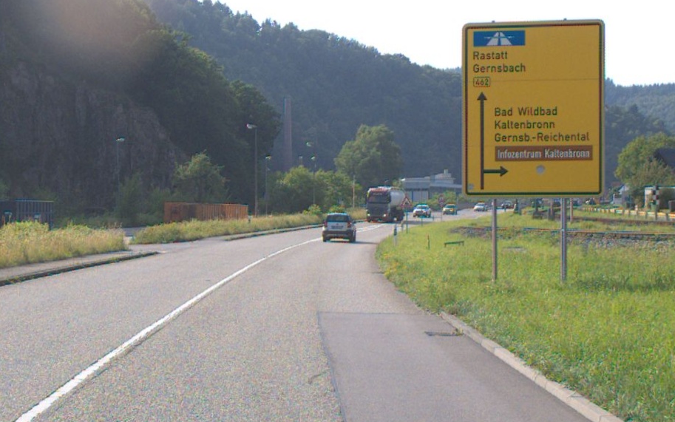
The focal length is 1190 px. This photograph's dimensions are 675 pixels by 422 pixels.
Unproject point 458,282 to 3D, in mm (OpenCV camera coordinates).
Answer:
(2287, 1294, 22596)

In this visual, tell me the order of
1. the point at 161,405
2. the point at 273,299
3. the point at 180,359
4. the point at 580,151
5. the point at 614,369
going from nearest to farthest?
the point at 161,405 → the point at 614,369 → the point at 180,359 → the point at 580,151 → the point at 273,299

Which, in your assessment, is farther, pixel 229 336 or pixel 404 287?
pixel 404 287

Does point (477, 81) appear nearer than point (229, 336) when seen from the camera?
No

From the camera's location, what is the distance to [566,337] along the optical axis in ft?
44.1

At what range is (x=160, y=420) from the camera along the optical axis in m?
9.09

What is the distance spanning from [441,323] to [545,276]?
591 centimetres

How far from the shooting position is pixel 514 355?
13.5 m

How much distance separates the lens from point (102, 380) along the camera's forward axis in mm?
11233

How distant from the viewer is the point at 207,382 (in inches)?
446

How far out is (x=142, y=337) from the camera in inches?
601

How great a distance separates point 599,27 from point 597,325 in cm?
842

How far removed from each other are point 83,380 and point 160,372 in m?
0.97

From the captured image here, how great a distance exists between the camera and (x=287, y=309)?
67.6 ft

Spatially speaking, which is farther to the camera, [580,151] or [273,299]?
[273,299]

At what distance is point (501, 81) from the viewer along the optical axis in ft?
71.1

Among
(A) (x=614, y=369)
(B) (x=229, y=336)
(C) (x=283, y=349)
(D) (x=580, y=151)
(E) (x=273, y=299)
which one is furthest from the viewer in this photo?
(E) (x=273, y=299)

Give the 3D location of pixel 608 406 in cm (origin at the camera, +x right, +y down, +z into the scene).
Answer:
(219, 151, 975)

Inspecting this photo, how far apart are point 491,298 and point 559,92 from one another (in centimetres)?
436

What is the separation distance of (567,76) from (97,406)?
13754 mm

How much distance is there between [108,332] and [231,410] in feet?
21.1

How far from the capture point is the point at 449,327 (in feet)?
58.3

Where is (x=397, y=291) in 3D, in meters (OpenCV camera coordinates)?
(1.31, 1.69, 26.32)
